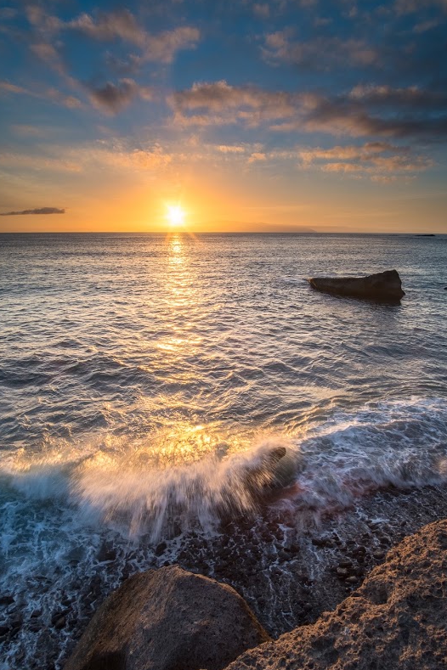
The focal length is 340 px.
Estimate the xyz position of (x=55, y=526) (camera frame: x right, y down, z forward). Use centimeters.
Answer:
(-309, 353, 619)

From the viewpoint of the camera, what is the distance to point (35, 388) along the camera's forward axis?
38.9ft

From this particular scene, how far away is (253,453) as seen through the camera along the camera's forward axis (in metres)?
7.92

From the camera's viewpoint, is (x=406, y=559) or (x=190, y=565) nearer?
(x=406, y=559)

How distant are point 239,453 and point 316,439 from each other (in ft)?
6.86

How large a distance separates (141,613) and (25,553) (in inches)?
113

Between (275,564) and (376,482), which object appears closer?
(275,564)

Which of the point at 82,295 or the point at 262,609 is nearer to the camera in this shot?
the point at 262,609

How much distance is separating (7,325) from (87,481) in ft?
53.6

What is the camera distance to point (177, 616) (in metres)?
3.79

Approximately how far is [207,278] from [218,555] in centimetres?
4147

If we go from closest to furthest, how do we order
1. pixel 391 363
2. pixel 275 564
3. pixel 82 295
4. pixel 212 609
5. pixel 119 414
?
pixel 212 609, pixel 275 564, pixel 119 414, pixel 391 363, pixel 82 295

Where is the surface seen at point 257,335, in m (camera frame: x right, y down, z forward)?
(1.85, 0.06, 18.43)

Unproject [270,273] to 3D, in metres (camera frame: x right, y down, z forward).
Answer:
(7.04, -9.17, 50.13)

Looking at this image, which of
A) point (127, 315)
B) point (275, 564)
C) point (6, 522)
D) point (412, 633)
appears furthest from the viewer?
point (127, 315)

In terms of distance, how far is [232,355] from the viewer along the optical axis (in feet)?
50.3

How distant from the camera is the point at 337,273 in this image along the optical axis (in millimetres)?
48811

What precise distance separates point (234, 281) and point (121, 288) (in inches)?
536

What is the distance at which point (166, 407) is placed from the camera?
1063 centimetres

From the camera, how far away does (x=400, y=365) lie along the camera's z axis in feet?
45.4

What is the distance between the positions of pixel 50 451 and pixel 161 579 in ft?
17.5

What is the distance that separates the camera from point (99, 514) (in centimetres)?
640

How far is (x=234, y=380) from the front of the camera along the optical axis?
1252 cm
